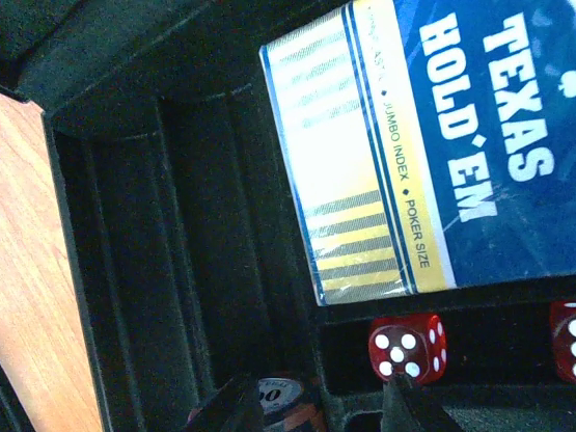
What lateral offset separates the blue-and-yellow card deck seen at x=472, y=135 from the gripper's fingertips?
right 2.8 cm
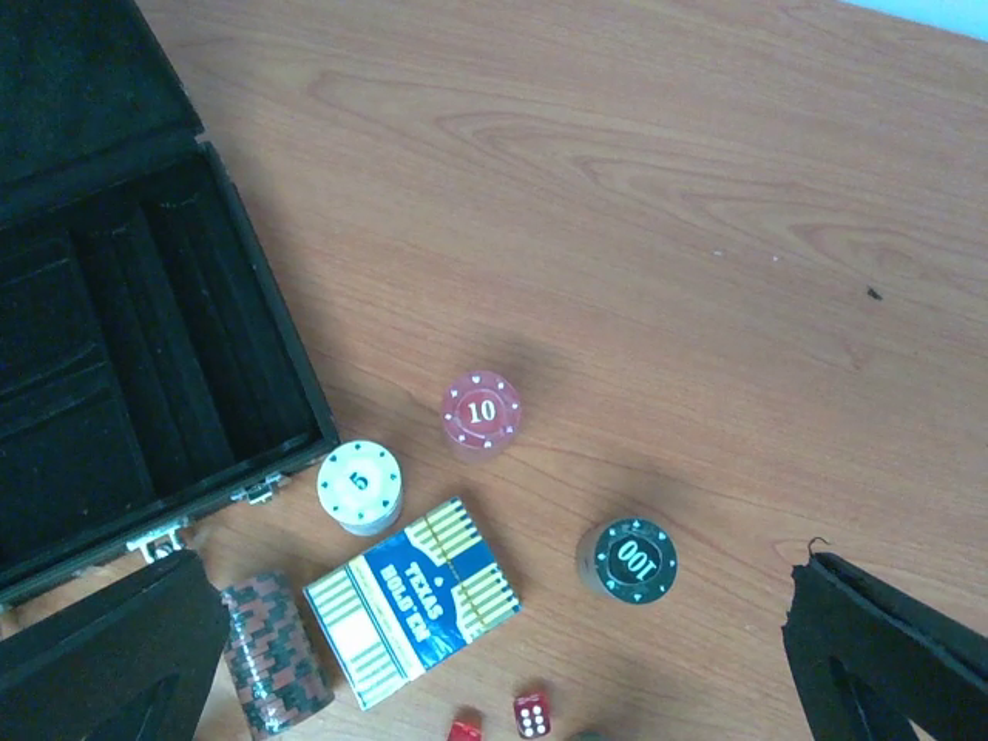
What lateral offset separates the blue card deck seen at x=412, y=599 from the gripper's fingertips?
left 4.5 cm
